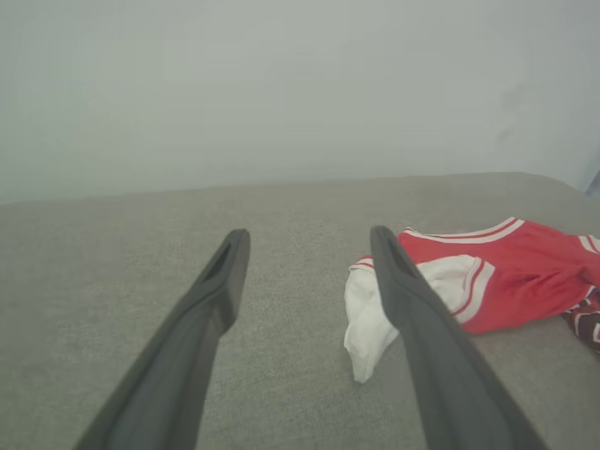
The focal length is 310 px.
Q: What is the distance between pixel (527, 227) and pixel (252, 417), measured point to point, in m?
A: About 0.350 m
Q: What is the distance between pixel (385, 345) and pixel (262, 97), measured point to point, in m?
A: About 0.476 m
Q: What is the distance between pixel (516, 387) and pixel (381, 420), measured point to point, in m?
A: About 0.105 m
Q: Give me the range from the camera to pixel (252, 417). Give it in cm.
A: About 18.4 cm
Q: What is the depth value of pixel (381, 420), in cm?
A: About 18.5 cm
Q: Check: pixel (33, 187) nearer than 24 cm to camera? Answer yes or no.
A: No
